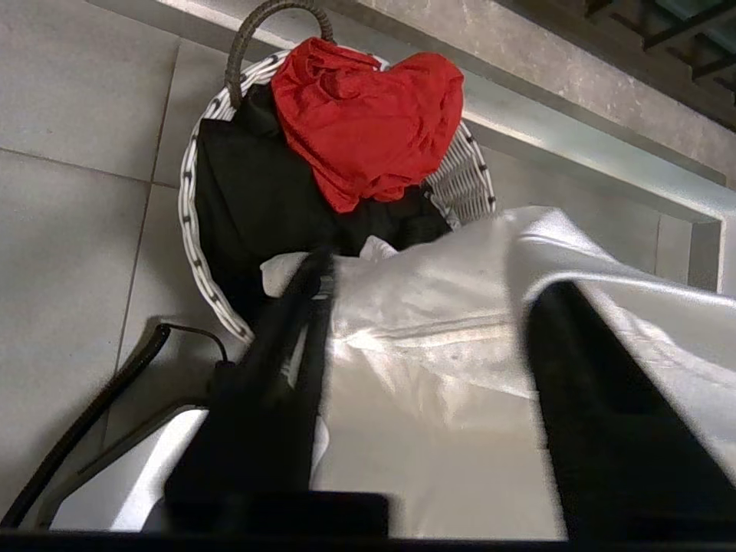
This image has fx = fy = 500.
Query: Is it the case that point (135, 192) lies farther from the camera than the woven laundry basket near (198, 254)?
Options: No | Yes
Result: Yes
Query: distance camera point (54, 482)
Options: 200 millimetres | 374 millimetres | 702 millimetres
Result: 702 millimetres
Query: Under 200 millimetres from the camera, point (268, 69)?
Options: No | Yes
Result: No
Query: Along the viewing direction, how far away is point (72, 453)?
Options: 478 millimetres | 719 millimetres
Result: 719 millimetres
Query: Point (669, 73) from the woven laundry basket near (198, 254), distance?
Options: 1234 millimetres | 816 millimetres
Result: 816 millimetres
